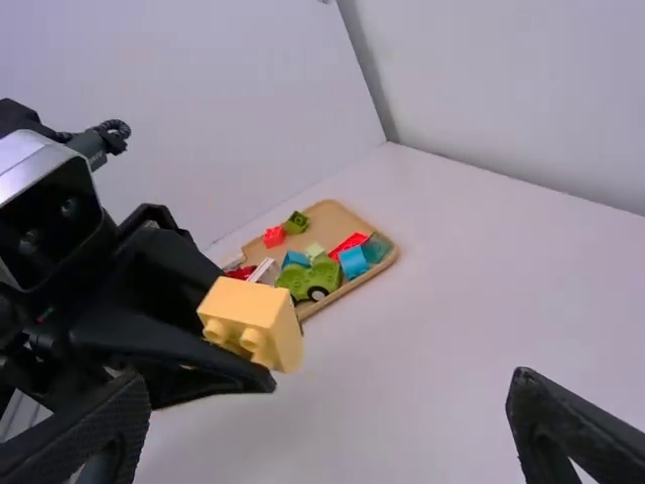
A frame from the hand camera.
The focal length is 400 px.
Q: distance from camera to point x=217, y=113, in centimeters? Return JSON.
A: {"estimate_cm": 71.7}
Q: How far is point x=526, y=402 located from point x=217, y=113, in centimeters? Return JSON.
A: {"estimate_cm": 72.9}
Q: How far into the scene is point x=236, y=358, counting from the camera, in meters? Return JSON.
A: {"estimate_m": 0.156}
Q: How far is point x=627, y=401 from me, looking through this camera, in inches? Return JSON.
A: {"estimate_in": 11.1}
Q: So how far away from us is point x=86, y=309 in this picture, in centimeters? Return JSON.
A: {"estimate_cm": 16.3}
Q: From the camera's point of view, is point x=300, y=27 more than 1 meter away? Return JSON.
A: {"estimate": false}
